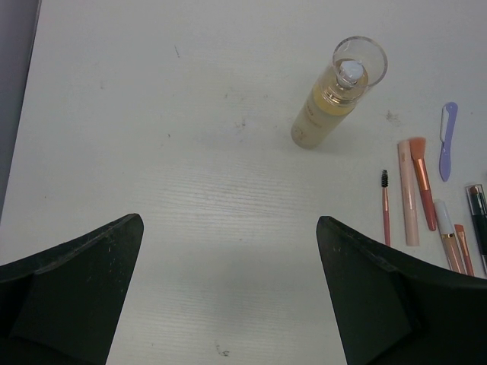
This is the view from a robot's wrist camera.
First claim: the pale pink tube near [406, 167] is closer to the camera than the beige-liquid bottle near [358, 68]. Second claim: the beige-liquid bottle near [358, 68] is closer to the camera than the pale pink tube. Which should be accepted, the second claim or the first claim?
Options: the first claim | the second claim
the second claim
Sorting objects by depth in ascending order, with depth measured from the camera, which comes last, the beige-liquid bottle near [358, 68] or the pale pink tube?
Options: the beige-liquid bottle | the pale pink tube
the pale pink tube
Moving sideways, through which edge could the pale pink tube leave the frame only after the longer trip: left or right?
Options: left | right
left
